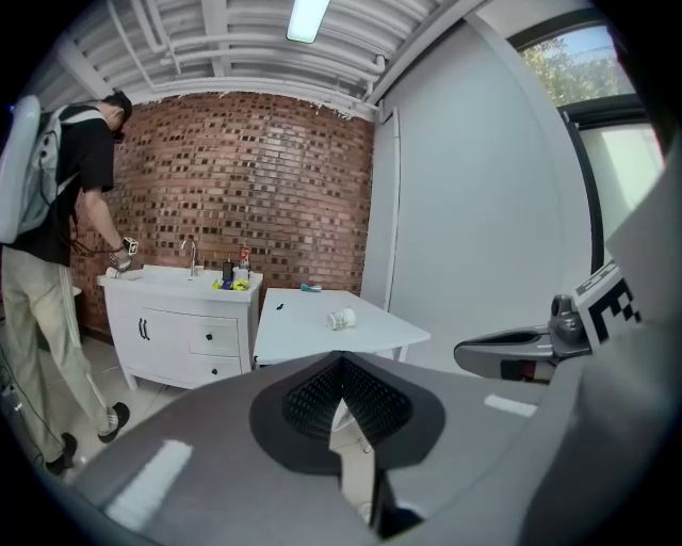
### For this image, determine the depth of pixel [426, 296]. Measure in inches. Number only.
31.0

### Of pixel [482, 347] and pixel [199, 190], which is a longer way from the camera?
pixel [199, 190]

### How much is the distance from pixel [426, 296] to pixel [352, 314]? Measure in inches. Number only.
18.8

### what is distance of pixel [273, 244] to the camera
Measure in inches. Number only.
45.2

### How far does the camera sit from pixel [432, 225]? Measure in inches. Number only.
30.6

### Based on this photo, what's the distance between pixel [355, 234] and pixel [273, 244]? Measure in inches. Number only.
26.9

